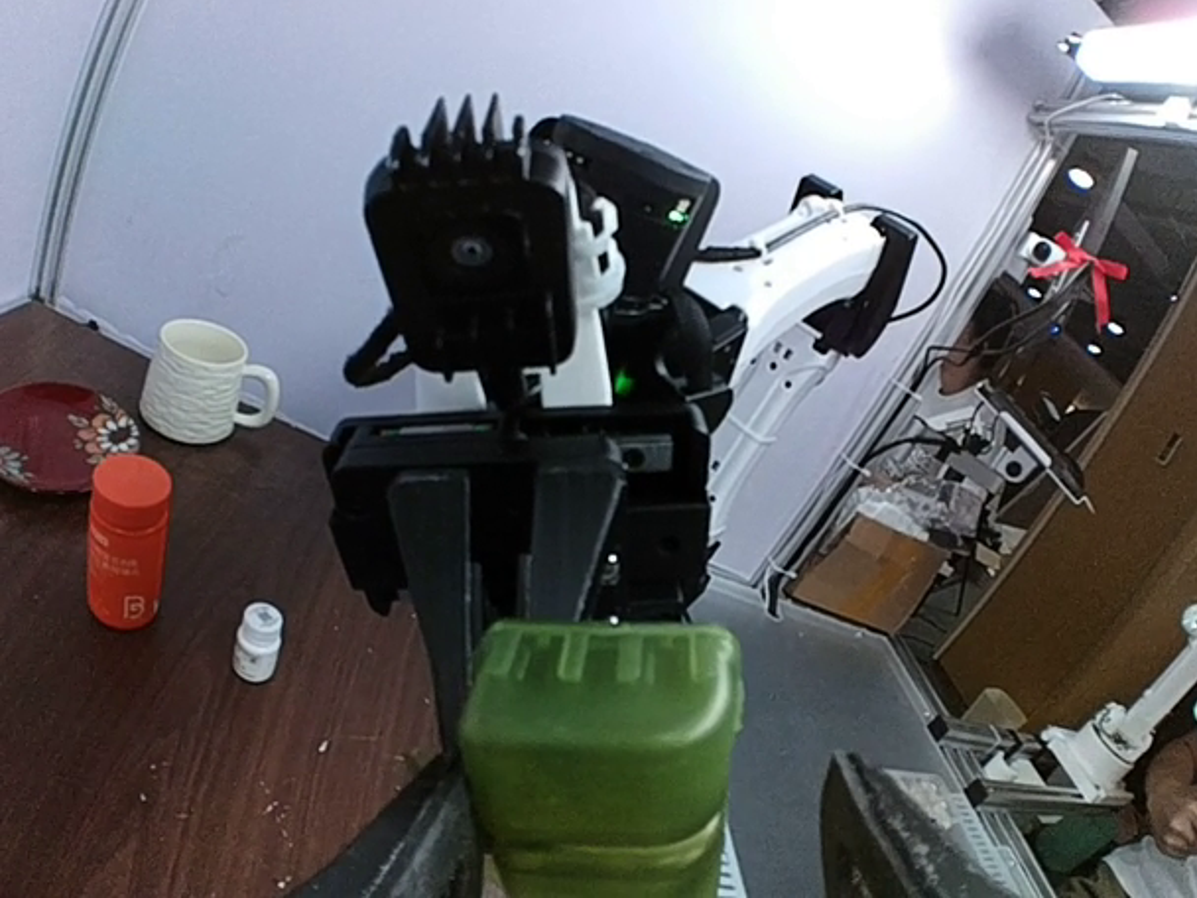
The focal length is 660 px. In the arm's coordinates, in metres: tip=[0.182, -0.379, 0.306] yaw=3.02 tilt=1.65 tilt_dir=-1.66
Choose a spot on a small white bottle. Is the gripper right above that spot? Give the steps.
Small white bottle: at (260, 631)
Spot straight below the gripper: (655, 789)
Gap right in the picture ≈ -0.151 m
Gap up in the picture ≈ 0.221 m
Picture right, in the arm's axes = (cos(yaw), sin(yaw)) = (cos(3.02), sin(3.02)) = (-0.993, 0.121)
Picture up, in the arm's axes = (-sin(yaw), cos(yaw)) = (-0.121, -0.993)
Move = gap right × picture right + gap up × picture up = -0.151 × (-0.993, 0.121) + 0.221 × (-0.121, -0.993) = (0.123, -0.238) m
Target = tip + move = (0.182, -0.379) + (0.123, -0.238) = (0.305, -0.617) m
Distance to move = √(0.123² + (-0.238)²) = 0.268 m
Lined up (within 0.02 m)? 0.268 ≥ 0.02, so no
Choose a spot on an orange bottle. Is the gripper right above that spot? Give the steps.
Orange bottle: at (128, 518)
Spot straight below the gripper: (655, 789)
Gap right in the picture ≈ -0.241 m
Gap up in the picture ≈ 0.195 m
Picture right, in the arm's axes = (cos(yaw), sin(yaw)) = (cos(3.02), sin(3.02)) = (-0.993, 0.121)
Picture up, in the arm's axes = (-sin(yaw), cos(yaw)) = (-0.121, -0.993)
Move = gap right × picture right + gap up × picture up = -0.241 × (-0.993, 0.121) + 0.195 × (-0.121, -0.993) = (0.216, -0.223) m
Target = tip + move = (0.182, -0.379) + (0.216, -0.223) = (0.398, -0.602) m
Distance to move = √(0.216² + (-0.223)²) = 0.310 m
Lined up (within 0.02 m)? 0.310 ≥ 0.02, so no
